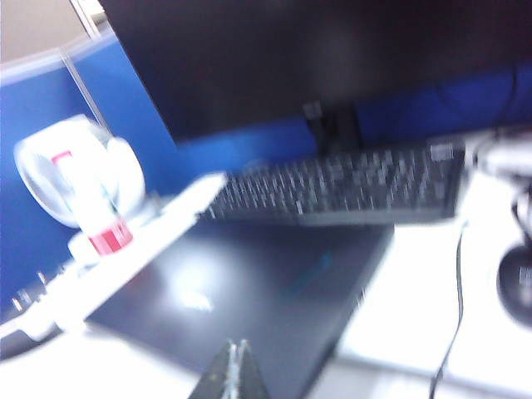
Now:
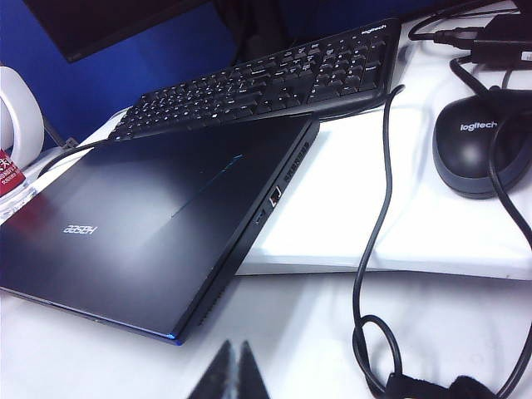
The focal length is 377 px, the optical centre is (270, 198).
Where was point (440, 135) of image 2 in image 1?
[504, 272]
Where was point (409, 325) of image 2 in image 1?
out of view
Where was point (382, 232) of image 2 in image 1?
[452, 348]
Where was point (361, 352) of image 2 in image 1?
out of view
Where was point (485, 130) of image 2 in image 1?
out of view
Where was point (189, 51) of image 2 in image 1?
[272, 138]
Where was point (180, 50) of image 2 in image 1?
[265, 136]
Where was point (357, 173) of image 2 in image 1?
[428, 287]
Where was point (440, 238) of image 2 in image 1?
[500, 361]
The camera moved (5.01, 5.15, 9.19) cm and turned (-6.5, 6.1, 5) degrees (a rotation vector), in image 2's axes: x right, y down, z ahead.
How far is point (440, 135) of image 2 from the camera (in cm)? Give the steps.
Match in image 1: (504, 272)
Lens distortion: small
Without the rotation = (504, 272) rotated by (6.5, -6.1, -5) degrees = (453, 208)
Shift in y = 208 - 135 = 73 px
Pixels from centre = 208 - 198 = 10 px
Depth = (focal length · move down - pixels from centre · move ahead) / shift = (377 · 5.15 - 10 · 9.19) / 73 = (1941.55 - 91.9) / 73 = 1849.65 / 73 = 25.3 cm
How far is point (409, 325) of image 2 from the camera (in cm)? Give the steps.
Match in image 1: out of view, so can't triangulate
Depth by eye ≈ 24.8 cm
